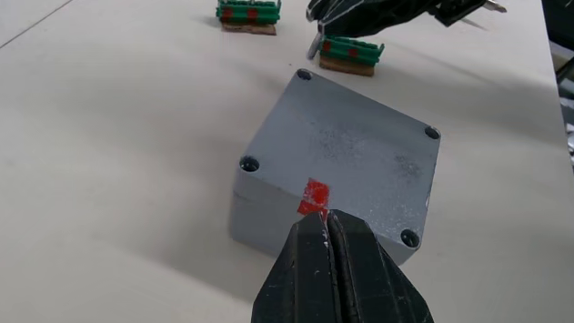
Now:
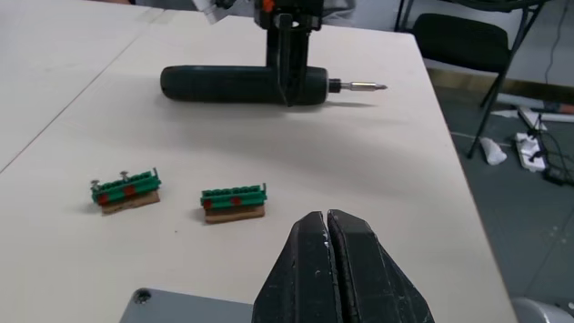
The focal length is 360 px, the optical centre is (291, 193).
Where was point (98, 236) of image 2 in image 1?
[218, 46]
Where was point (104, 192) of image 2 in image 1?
[230, 7]
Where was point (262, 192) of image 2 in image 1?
[378, 52]
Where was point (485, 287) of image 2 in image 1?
[563, 194]
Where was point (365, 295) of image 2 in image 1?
on the gripper
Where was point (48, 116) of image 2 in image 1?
out of view
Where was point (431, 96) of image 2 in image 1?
[539, 28]
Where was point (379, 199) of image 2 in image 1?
[478, 97]
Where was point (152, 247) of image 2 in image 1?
[268, 70]
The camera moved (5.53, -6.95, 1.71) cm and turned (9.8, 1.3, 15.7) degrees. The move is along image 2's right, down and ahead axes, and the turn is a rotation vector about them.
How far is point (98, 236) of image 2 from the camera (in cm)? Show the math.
In image 1: (218, 46)
Lens distortion: small
Corrected for the turn = (218, 46) rotated by (-9.8, -1.3, -15.7) degrees = (186, 137)
Parallax in y = 137 − 236 = -99 px
Pixels from centre = 137 − 193 = -56 px
Depth = (focal length × move down − pixels from centre × move ahead) ÷ parallax = (360 × (-6.95) − (-56) × 1.71) ÷ (-99) = (-2502 − (-95.76)) ÷ (-99) = -2406.24 ÷ (-99) = 24.3 cm
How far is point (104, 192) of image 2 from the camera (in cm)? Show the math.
In image 1: (230, 7)
Lens distortion: small
Corrected for the turn = (230, 7) rotated by (-9.8, -1.3, -15.7) degrees = (189, 100)
Parallax in y = 100 − 192 = -92 px
Pixels from centre = 100 − 193 = -93 px
Depth = (focal length × move down − pixels from centre × move ahead) ÷ parallax = (360 × (-6.95) − (-93) × 1.71) ÷ (-92) = (-2502 − (-159.03)) ÷ (-92) = -2342.97 ÷ (-92) = 25.5 cm
